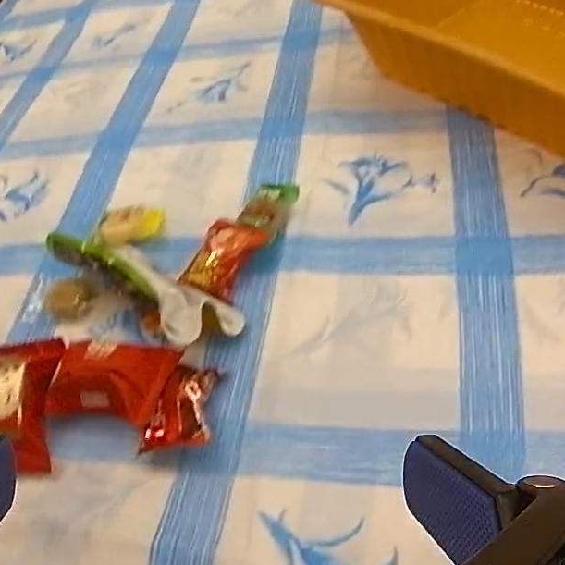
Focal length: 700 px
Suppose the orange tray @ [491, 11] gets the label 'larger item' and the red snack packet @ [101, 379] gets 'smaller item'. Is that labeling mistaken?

no

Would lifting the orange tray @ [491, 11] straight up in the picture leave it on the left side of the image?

no

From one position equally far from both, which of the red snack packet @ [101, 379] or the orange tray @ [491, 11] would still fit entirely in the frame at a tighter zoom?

the red snack packet

